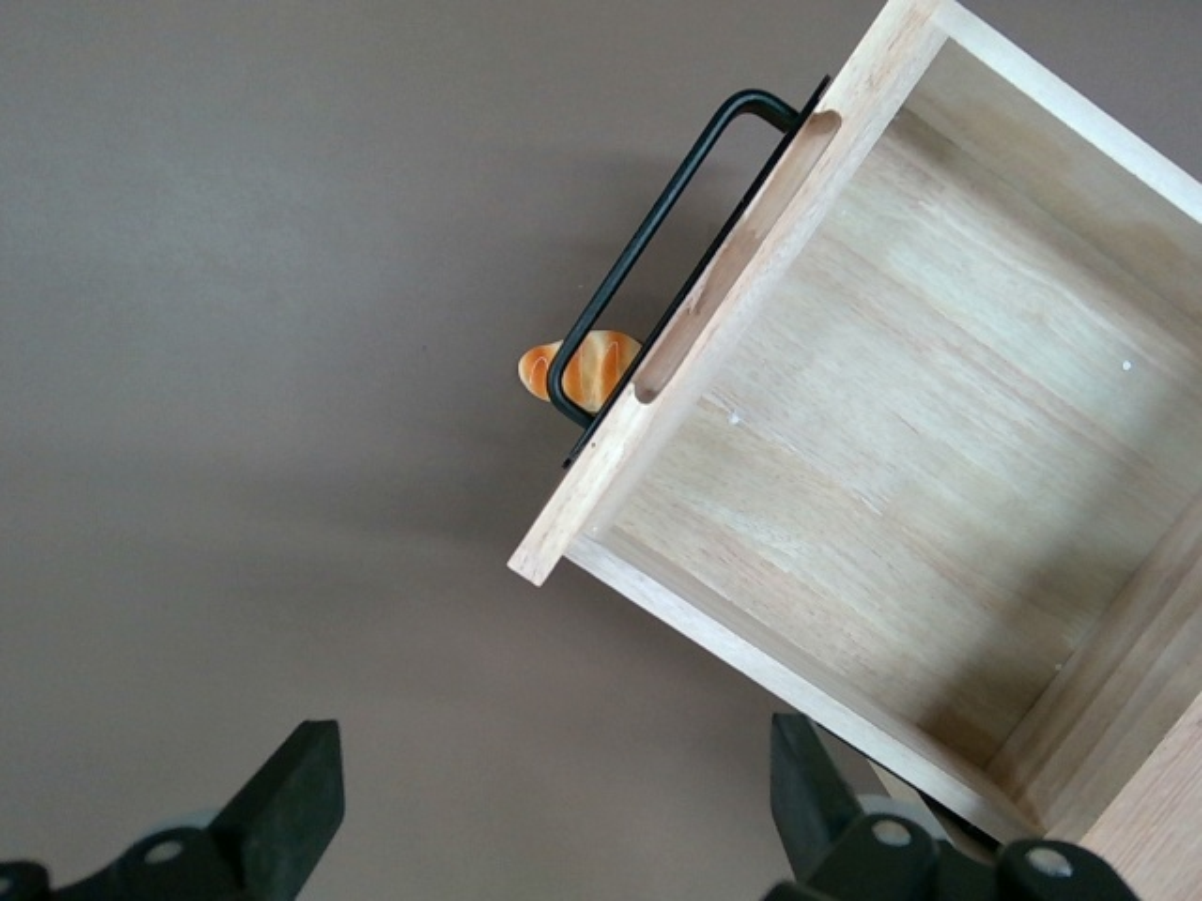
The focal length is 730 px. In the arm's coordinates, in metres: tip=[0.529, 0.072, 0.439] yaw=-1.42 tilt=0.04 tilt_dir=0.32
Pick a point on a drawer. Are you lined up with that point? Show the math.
Drawer: pixel (894, 468)
Where the gripper would land: (577, 543)
Error right in the picture ≈ 0.164 m
Error up in the picture ≈ 0.019 m
Picture right, in the arm's axes = (cos(yaw), sin(yaw)) = (cos(-1.42), sin(-1.42)) = (0.150, -0.989)
Picture up, in the arm's axes = (-sin(yaw), cos(yaw)) = (0.989, 0.150)
Move = error right * picture right + error up * picture up = 0.164 * (0.150, -0.989) + 0.019 * (0.989, 0.150) = (0.043, -0.159) m
Target = tip + move = (0.529, 0.072) + (0.043, -0.159) = (0.572, -0.087) m
Length of the move = sqrt(0.043^2 + (-0.159)^2) = 0.165 m
Lined up (within 0.02 m)? 0.165 >= 0.02, so no
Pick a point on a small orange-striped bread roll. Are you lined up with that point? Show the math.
Small orange-striped bread roll: pixel (603, 357)
Where the gripper would land: (577, 543)
Error right in the picture ≈ 0.010 m
Error up in the picture ≈ 0.079 m
Picture right, in the arm's axes = (cos(yaw), sin(yaw)) = (cos(-1.42), sin(-1.42)) = (0.150, -0.989)
Picture up, in the arm's axes = (-sin(yaw), cos(yaw)) = (0.989, 0.150)
Move = error right * picture right + error up * picture up = 0.010 * (0.150, -0.989) + 0.079 * (0.989, 0.150) = (0.080, 0.002) m
Target = tip + move = (0.529, 0.072) + (0.080, 0.002) = (0.609, 0.074) m
Length of the move = sqrt(0.080^2 + 0.002^2) = 0.080 m
Lined up (within 0.02 m)? 0.080 >= 0.02, so no
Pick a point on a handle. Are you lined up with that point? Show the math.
Handle: pixel (754, 102)
Where the gripper would land: (577, 543)
Error right in the picture ≈ 0.078 m
Error up in the picture ≈ 0.187 m
Picture right, in the arm's axes = (cos(yaw), sin(yaw)) = (cos(-1.42), sin(-1.42)) = (0.150, -0.989)
Picture up, in the arm's axes = (-sin(yaw), cos(yaw)) = (0.989, 0.150)
Move = error right * picture right + error up * picture up = 0.078 * (0.150, -0.989) + 0.187 * (0.989, 0.150) = (0.197, -0.049) m
Target = tip + move = (0.529, 0.072) + (0.197, -0.049) = (0.726, 0.023) m
Length of the move = sqrt(0.197^2 + (-0.049)^2) = 0.203 m
Lined up (within 0.02 m)? 0.203 >= 0.02, so no
